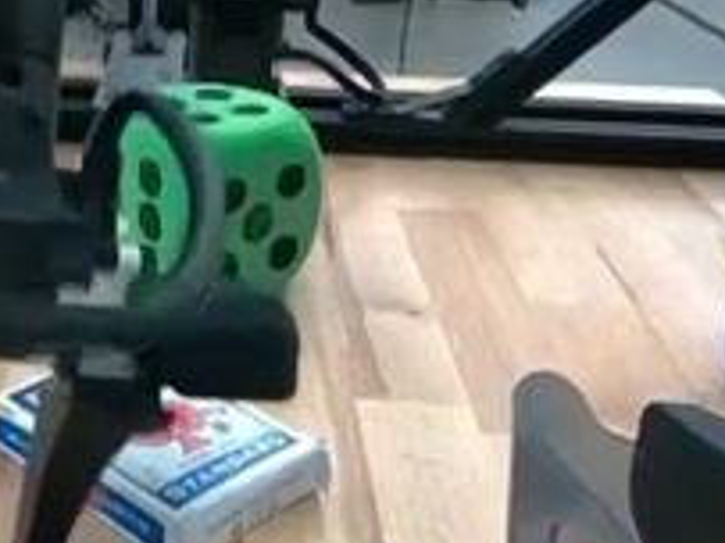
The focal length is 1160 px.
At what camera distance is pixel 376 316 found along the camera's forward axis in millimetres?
517

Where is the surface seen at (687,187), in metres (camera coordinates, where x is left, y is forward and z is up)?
(-0.182, 0.709, 0.049)

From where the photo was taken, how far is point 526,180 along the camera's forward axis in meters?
0.695

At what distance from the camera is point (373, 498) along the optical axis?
0.396 meters

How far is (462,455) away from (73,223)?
0.748ft

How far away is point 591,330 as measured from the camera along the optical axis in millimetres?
530

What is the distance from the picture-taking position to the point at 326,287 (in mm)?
538

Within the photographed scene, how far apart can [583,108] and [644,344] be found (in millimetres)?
268

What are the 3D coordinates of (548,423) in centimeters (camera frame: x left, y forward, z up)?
(-4.3, 29.4, -3.7)

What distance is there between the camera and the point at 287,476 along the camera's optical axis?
373 mm

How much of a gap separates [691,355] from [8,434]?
29.1 centimetres

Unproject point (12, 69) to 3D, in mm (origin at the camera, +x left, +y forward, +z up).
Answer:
(86, 274, 50)

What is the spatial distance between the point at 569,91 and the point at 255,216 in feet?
1.157

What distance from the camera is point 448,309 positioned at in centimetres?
53.3

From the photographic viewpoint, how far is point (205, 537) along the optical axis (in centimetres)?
34.9

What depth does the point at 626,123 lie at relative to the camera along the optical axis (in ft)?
2.462

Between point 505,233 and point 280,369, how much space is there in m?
0.341
